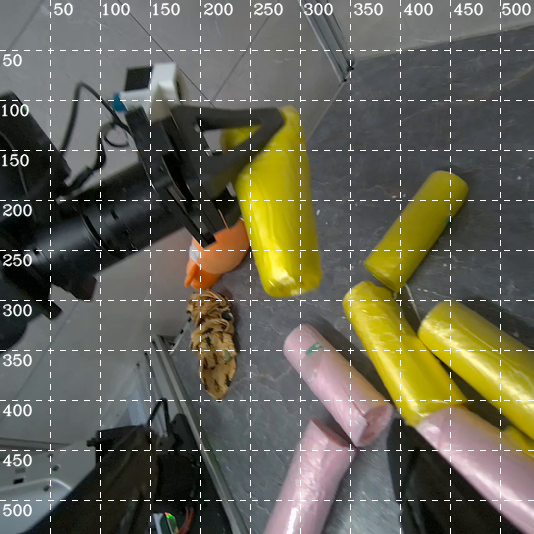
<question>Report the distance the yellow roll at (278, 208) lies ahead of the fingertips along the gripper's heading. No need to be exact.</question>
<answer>13cm.</answer>
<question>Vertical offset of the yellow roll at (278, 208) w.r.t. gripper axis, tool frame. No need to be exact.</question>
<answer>Up 3cm.</answer>
